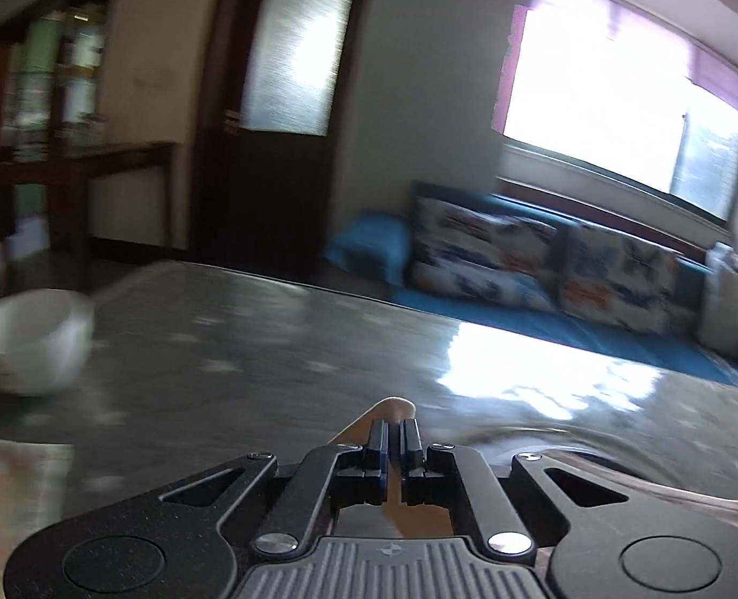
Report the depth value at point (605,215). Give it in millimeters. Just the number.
2055
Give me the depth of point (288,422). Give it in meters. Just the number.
0.304
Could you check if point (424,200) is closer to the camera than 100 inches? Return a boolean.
True
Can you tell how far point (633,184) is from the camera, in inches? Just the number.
85.2
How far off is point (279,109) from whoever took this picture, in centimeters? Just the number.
208.8
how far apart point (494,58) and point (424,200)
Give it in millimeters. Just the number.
806
